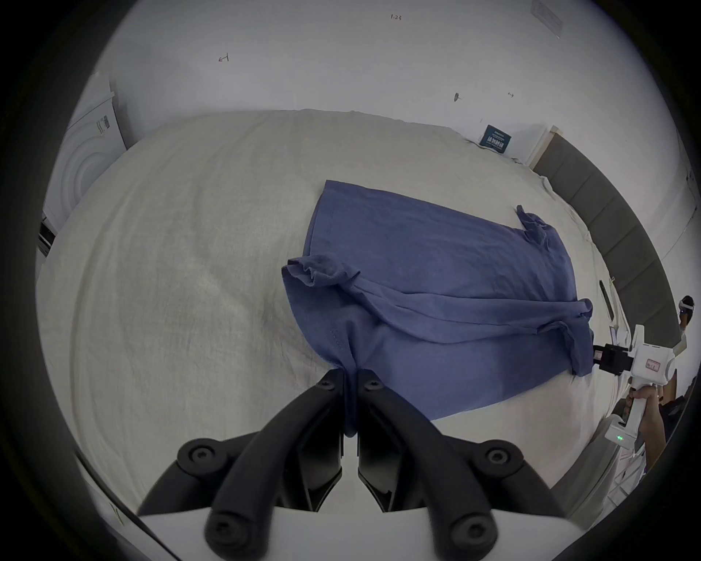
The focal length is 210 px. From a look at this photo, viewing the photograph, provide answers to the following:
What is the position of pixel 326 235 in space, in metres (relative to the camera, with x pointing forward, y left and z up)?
(0.251, 0.030, 0.057)

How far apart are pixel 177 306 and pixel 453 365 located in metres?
0.311

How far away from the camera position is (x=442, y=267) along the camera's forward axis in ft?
0.820

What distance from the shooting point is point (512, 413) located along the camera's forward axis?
172 mm

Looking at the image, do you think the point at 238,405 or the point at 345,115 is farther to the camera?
the point at 345,115

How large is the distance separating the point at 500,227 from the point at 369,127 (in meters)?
0.470

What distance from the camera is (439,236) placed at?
0.282m

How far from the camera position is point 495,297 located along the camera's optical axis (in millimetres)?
241

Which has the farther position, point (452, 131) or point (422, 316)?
point (452, 131)

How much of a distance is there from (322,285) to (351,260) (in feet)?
0.183

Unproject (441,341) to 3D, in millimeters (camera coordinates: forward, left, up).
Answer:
(199, -95, -64)

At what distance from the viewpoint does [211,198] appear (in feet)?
0.866

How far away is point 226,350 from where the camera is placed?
0.562 ft

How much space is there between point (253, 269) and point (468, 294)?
26.1 cm

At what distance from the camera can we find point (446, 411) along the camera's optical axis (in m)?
0.168

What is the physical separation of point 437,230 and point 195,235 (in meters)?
0.349

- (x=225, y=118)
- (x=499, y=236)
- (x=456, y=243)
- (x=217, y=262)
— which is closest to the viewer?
(x=217, y=262)

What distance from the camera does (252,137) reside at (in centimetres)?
39.2

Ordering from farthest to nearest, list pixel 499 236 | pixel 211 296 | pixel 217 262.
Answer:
pixel 499 236
pixel 217 262
pixel 211 296

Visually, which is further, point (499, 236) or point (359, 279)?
point (499, 236)

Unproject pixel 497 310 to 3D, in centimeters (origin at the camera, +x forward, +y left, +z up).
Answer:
(22.7, -19.3, -3.9)

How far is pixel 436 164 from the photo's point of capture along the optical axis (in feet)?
1.403

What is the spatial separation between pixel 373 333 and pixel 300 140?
447mm
